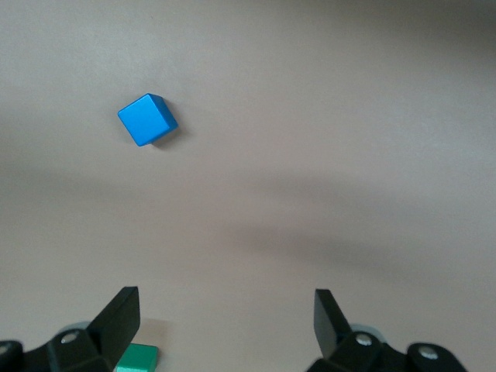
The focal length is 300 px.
Of the pair the cube located at column 138, row 358 and the blue block located at column 147, row 118, the one farther out is the cube.
The blue block located at column 147, row 118 has a width of 0.059 m.
